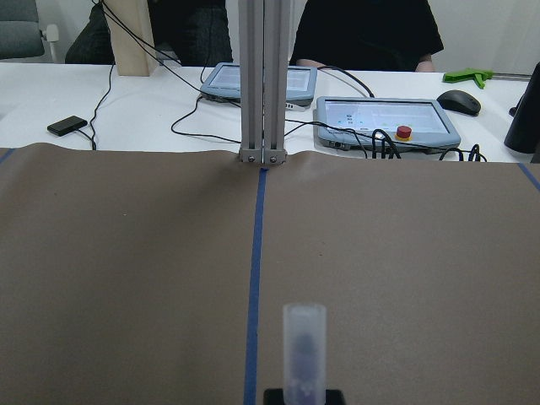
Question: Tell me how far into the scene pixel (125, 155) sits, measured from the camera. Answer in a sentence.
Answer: In this image, the depth of pixel (125, 155) is roughly 60.7 centimeters.

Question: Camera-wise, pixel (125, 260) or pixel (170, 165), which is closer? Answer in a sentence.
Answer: Between pixel (170, 165) and pixel (125, 260), the nearer to the camera turns out to be pixel (125, 260).

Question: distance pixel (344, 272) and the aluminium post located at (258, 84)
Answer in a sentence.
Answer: In the real scene, pixel (344, 272) and the aluminium post located at (258, 84) are separated by 26.8 centimeters, point to point.

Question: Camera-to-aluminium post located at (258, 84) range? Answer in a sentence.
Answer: Measured from the camera, the aluminium post located at (258, 84) is 51.6 centimeters away.

